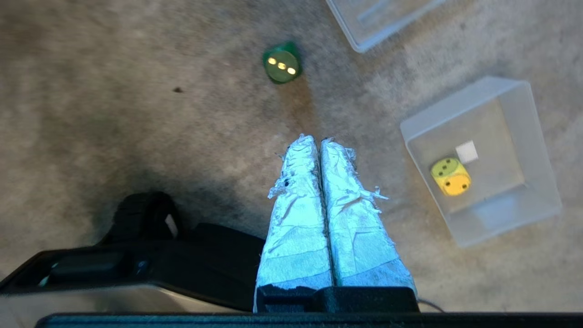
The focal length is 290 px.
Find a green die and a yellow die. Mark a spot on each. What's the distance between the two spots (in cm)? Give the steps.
Green die: pixel (282, 65), depth ≈ 41.2 cm
Yellow die: pixel (450, 174), depth ≈ 49.2 cm
Gap in the image plane ≈ 32.2 cm
Depth gap = 49.2 − 41.2 = 8.0 cm
Straight-line distance = √(gap in the image plane² + depth gap²) = √(32.2² + 8.0²) = 33.2 cm
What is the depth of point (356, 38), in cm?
43.6
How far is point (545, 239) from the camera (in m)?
0.62
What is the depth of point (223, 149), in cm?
53.9
